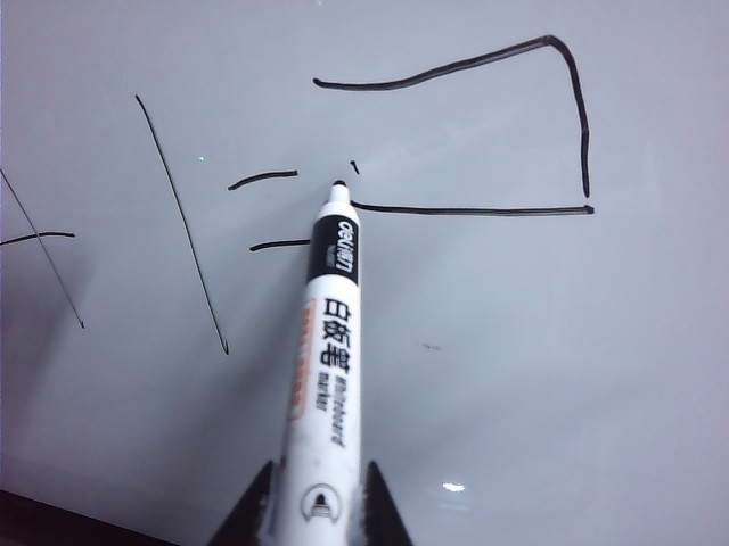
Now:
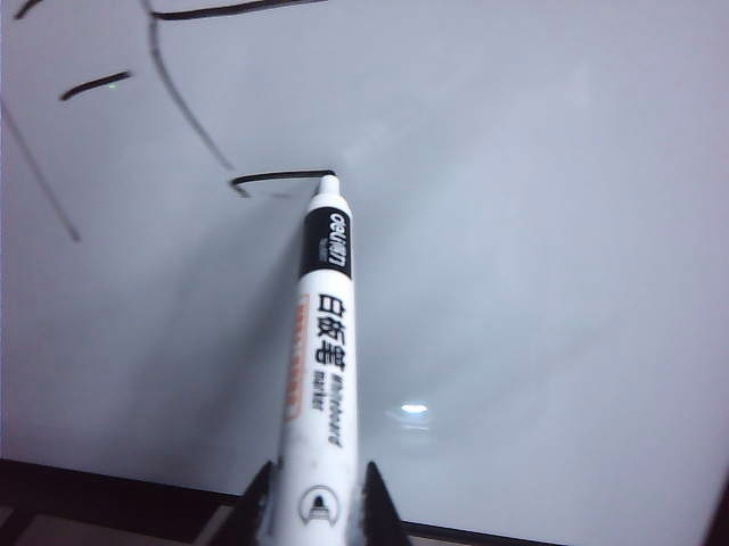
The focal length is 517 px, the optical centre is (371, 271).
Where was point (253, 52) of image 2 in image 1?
[439, 240]
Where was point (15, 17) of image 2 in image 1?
[229, 185]
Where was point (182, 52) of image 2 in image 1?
[374, 232]
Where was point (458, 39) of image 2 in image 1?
[635, 256]
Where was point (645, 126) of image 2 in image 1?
out of view
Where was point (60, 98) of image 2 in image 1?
[251, 248]
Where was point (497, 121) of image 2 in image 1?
[659, 321]
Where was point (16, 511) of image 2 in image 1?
out of view
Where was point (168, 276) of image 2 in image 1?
hidden
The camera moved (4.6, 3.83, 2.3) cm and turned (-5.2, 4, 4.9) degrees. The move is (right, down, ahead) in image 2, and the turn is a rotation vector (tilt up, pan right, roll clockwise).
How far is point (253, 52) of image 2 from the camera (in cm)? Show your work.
In image 1: (439, 240)
Lens distortion: small
Corrected for the turn = (439, 240) rotated by (5.2, -4, -4.9) degrees = (398, 189)
Shift in x = 398 − 253 = 145 px
Pixels from centre = 398 − 371 = 27 px
Depth = (focal length × move right − pixels from centre × move ahead) ÷ shift = (517 × 4.6 − 27 × 2.3) ÷ 145 = (2378.2 − 62.1) ÷ 145 = 2316.1 ÷ 145 = 16.0 cm
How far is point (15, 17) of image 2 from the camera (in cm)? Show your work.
In image 1: (229, 185)
Lens distortion: small
Corrected for the turn = (229, 185) rotated by (5.2, -4, -4.9) degrees = (177, 148)
Shift in x = 177 − 15 = 162 px
Pixels from centre = 177 − 371 = -194 px
Depth = (focal length × move right − pixels from centre × move ahead) ÷ shift = (517 × 4.6 − (-194) × 2.3) ÷ 162 = (2378.2 − (-446.2)) ÷ 162 = 2824.4 ÷ 162 = 17.4 cm
